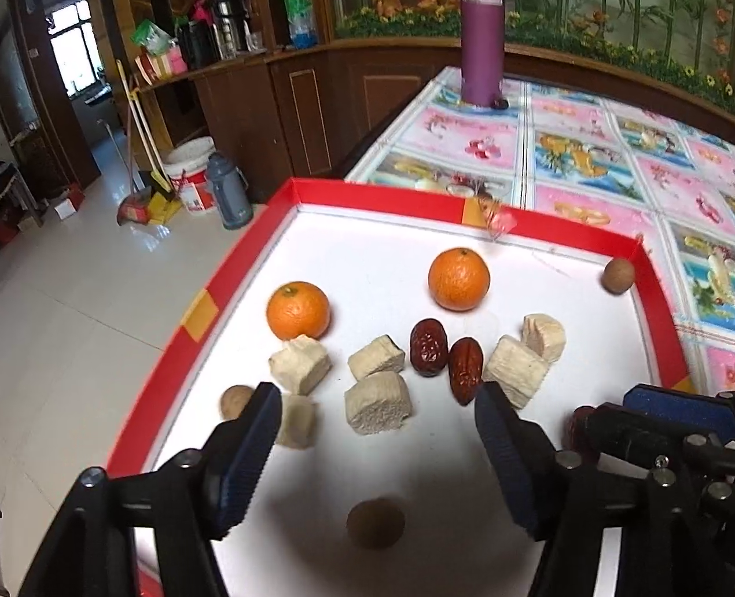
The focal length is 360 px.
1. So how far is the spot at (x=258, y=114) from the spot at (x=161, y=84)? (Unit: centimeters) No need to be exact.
60
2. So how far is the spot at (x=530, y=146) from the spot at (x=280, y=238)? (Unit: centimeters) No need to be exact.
30
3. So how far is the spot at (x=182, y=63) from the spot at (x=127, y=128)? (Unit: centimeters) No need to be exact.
61
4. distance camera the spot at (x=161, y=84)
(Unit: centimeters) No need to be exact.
126
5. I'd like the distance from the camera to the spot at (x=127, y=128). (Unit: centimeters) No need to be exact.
149
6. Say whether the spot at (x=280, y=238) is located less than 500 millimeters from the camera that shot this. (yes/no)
yes
